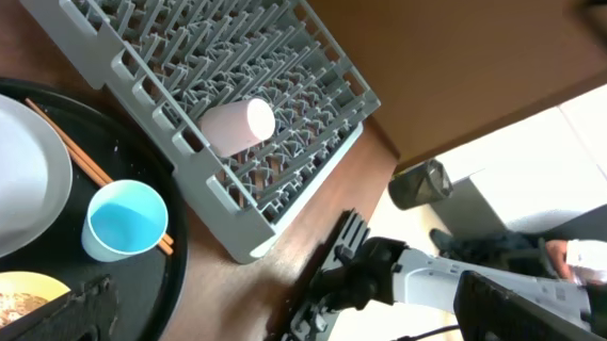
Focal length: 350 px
nearest to cam (the spot at pixel (79, 196)|the spot at pixel (260, 4)): the spot at pixel (79, 196)
the spot at pixel (588, 28) camera depth: 643mm
camera range to the spot at pixel (244, 218): 446mm
